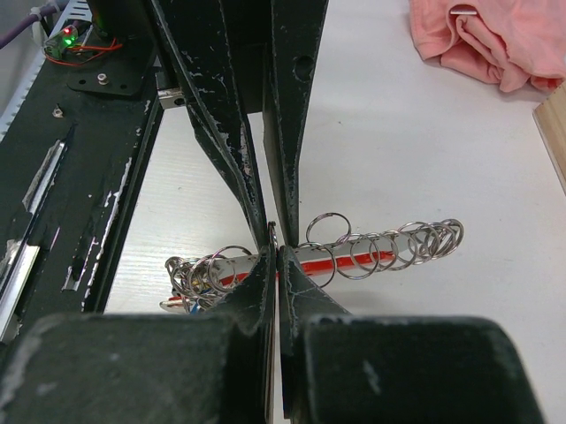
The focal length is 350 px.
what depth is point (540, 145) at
Somewhere near 36 centimeters.
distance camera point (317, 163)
Approximately 32 centimeters.
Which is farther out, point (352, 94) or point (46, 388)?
That's point (352, 94).
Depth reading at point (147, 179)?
Point (147, 179) sits about 30 centimeters away.
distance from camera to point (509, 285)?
It's 29 centimeters away.
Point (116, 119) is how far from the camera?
Approximately 32 centimeters.
